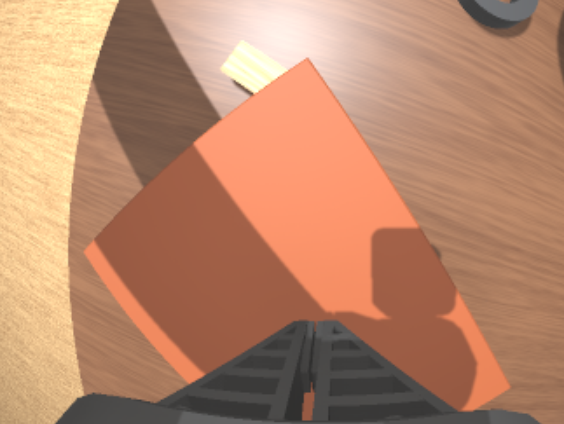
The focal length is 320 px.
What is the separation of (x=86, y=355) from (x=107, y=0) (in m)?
1.331

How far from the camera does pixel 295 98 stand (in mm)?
117

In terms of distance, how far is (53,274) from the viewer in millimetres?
1323

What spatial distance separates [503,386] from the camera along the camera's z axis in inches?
5.03

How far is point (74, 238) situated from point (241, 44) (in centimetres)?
21.3

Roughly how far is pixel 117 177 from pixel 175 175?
0.127m

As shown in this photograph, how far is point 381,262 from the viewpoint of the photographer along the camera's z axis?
0.408 ft

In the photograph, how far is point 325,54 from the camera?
7.30 inches

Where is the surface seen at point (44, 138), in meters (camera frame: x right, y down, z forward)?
(-1.085, -0.315, 1.178)

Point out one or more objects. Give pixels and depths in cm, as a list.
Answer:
- block [252,67]: 17.5 cm
- box [288,248]: 13.0 cm

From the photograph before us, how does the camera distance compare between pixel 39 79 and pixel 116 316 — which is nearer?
pixel 116 316

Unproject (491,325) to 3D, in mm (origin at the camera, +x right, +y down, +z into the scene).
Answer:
(159, 90, 203)

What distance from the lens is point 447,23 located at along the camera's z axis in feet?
0.544

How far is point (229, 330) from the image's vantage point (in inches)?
5.65

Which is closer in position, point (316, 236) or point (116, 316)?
point (316, 236)

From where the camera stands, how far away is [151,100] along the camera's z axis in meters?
0.211

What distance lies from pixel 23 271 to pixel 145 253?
6.114 ft

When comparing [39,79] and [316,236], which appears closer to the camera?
[316,236]
